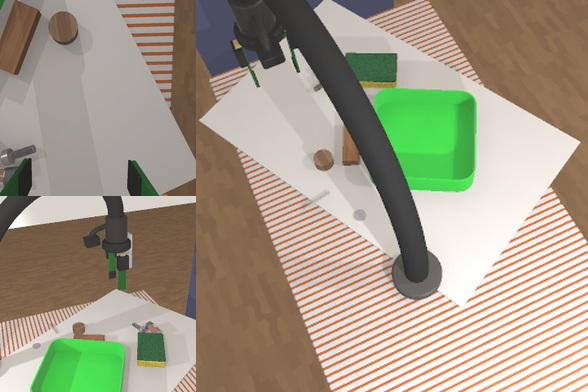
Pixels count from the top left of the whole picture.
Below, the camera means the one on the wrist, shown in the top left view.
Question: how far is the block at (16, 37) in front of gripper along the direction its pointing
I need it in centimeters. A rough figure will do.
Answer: 11 centimeters

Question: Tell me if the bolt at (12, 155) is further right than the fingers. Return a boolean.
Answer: false

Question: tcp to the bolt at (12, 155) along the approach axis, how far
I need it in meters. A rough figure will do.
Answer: 0.11 meters

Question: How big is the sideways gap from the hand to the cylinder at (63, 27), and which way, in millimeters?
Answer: left by 21 millimeters

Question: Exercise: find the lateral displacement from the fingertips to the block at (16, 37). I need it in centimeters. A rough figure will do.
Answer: left by 8 centimeters

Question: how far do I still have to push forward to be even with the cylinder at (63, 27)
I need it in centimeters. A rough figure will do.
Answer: 11 centimeters

